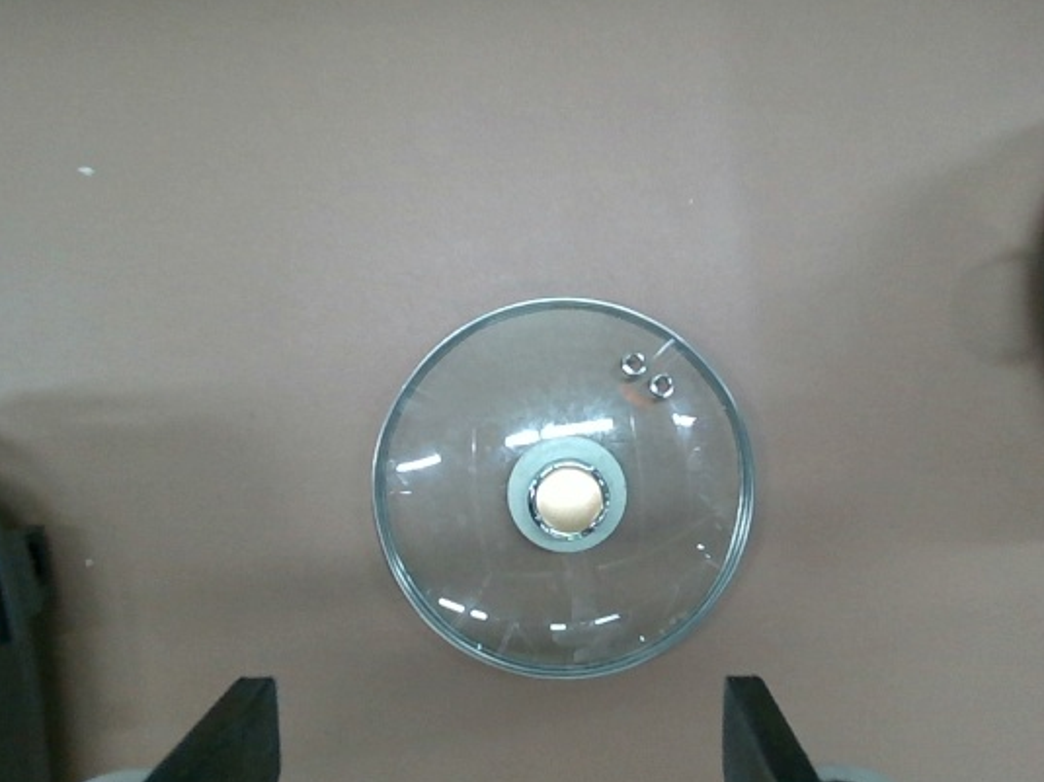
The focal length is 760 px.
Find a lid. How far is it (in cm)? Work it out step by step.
Position in the image: (564, 457)
Endpoints: (562, 299), (562, 677)
Apparent size = 677 - 299 = 378 px
True size ≈ 23.7 cm
Depth = focal length × true size / apparent size = 760 × 23.7 / 378 = 47.7 cm
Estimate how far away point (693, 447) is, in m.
0.48
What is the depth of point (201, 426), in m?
0.47
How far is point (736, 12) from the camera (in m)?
0.47
